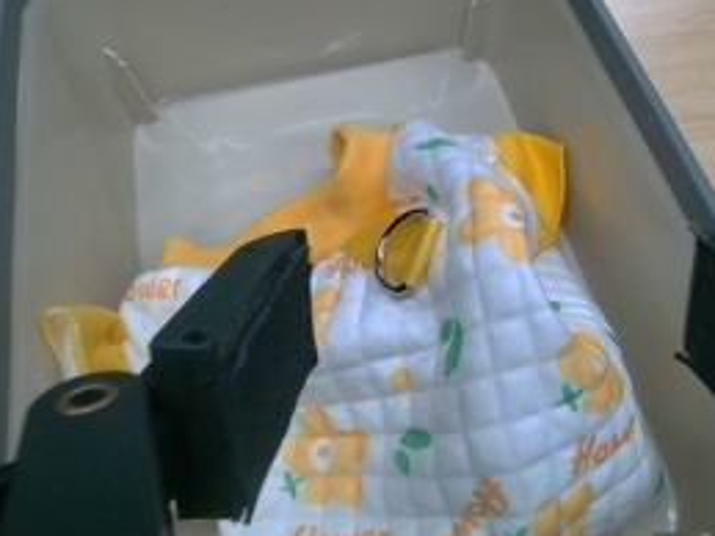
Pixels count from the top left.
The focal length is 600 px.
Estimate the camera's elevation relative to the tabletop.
The lens's height over the tabletop is 229 millimetres.
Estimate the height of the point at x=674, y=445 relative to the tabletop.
Measured up from the tabletop, the point at x=674, y=445 is at 23 millimetres.
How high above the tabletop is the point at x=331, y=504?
Relative to the tabletop, the height of the point at x=331, y=504 is 39 millimetres.
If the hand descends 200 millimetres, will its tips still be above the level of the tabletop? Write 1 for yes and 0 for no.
0.
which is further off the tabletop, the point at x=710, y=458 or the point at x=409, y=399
The one that's higher is the point at x=409, y=399.
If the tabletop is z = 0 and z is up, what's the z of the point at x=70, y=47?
The point at x=70, y=47 is 58 millimetres above the tabletop.
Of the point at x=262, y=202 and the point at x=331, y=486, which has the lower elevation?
The one that's lower is the point at x=262, y=202.
